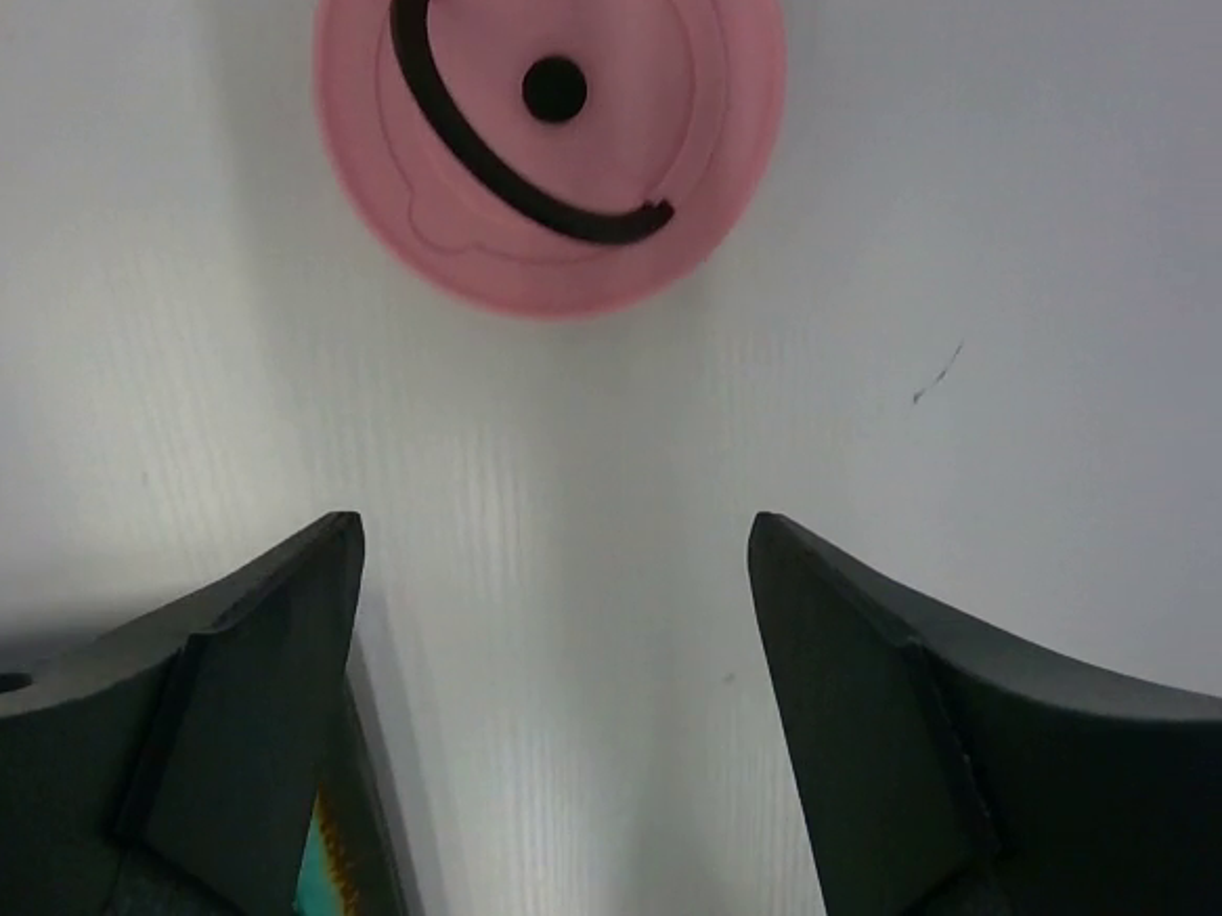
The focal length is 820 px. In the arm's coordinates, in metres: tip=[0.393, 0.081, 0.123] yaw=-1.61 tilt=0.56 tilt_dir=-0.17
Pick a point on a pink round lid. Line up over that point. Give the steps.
Pink round lid: pixel (550, 86)
Where the gripper would land: (527, 372)
Offset right in the picture ≈ 0.007 m
Offset up in the picture ≈ 0.082 m
Picture right, in the arm's axes = (cos(yaw), sin(yaw)) = (cos(-1.61), sin(-1.61)) = (-0.039, -0.999)
Picture up, in the arm's axes = (-sin(yaw), cos(yaw)) = (0.999, -0.039)
Move = offset right × picture right + offset up × picture up = 0.007 × (-0.039, -0.999) + 0.082 × (0.999, -0.039) = (0.082, -0.010) m
Goal = tip + move = (0.393, 0.081) + (0.082, -0.010) = (0.475, 0.071) m
Length of the move = √(0.082² + (-0.010)²) = 0.083 m
Lined up already (within 0.02 m)? 0.083 ≥ 0.02, so no
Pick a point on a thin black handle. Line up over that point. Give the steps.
Thin black handle: pixel (598, 229)
Where the gripper would land: (527, 372)
Offset right in the picture ≈ 0.019 m
Offset up in the picture ≈ 0.046 m
Picture right, in the arm's axes = (cos(yaw), sin(yaw)) = (cos(-1.61), sin(-1.61)) = (-0.039, -0.999)
Picture up, in the arm's axes = (-sin(yaw), cos(yaw)) = (0.999, -0.039)
Move = offset right × picture right + offset up × picture up = 0.019 × (-0.039, -0.999) + 0.046 × (0.999, -0.039) = (0.045, -0.021) m
Goal = tip + move = (0.393, 0.081) + (0.045, -0.021) = (0.438, 0.060) m
Length of the move = √(0.045² + (-0.021)²) = 0.050 m
Lined up already (within 0.02 m)? 0.050 ≥ 0.02, so no
